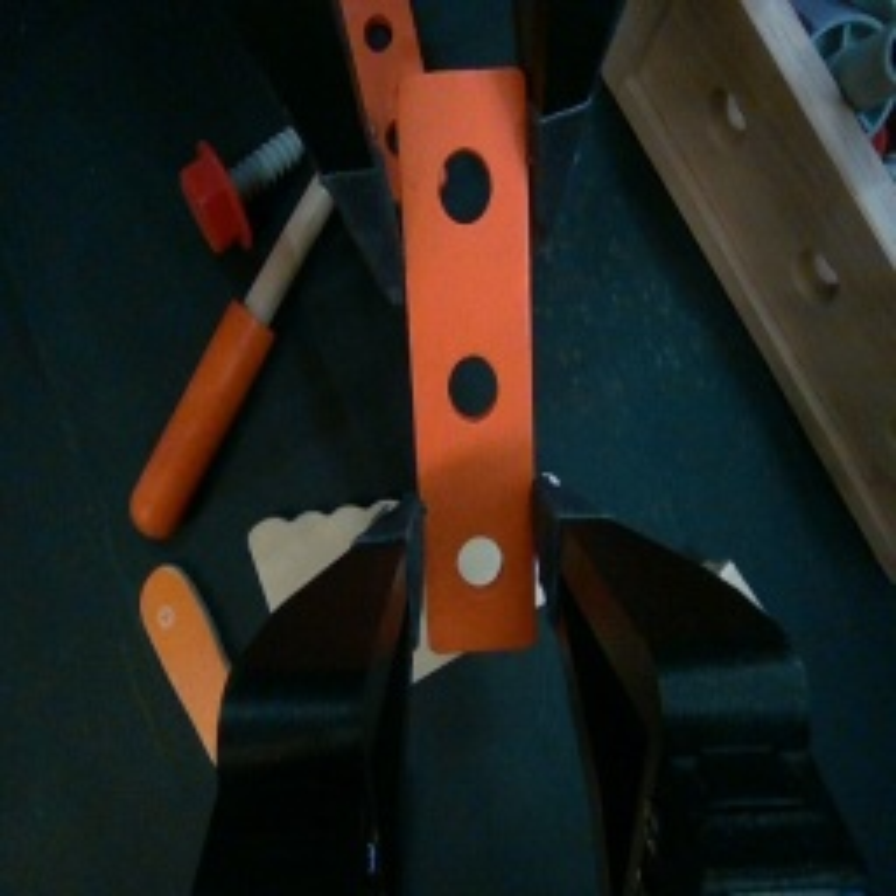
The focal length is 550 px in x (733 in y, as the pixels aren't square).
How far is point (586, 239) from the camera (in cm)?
23.0
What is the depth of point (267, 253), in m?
0.228
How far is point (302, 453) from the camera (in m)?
0.222
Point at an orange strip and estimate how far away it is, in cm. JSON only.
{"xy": [467, 285], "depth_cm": 13.1}
